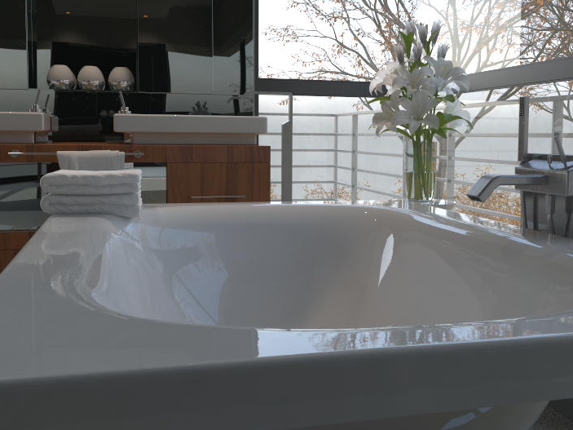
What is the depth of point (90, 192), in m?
2.373
